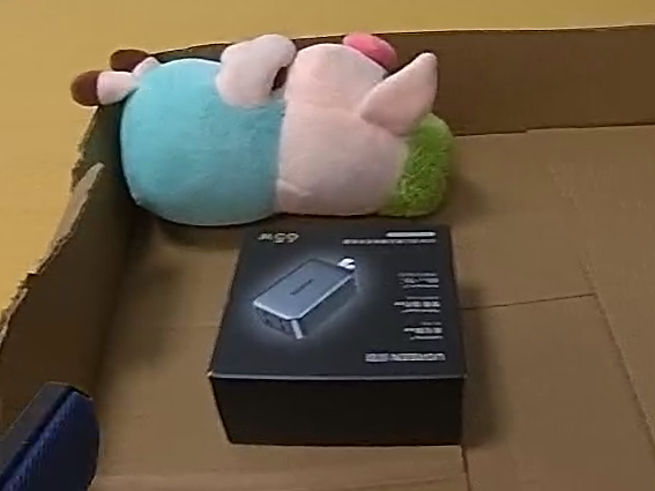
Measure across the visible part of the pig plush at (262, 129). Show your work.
True span ≈ 18.1 cm
Opposite edges: (119, 136), (443, 121)
Span in the image = √((443 − 119)² + (136 − 121)²) = 324 px
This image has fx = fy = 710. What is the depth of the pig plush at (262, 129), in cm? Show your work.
Depth = focal length × true span / span in the image = 710 × 18.1 / 324 = 39.7 cm
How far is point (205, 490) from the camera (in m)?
0.27
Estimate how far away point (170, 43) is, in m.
0.68
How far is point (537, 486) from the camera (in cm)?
27.3
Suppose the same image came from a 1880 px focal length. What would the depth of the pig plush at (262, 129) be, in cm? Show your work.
Depth = focal length × true span / span in the image = 1880 × 18.1 / 324 = 105.0 cm
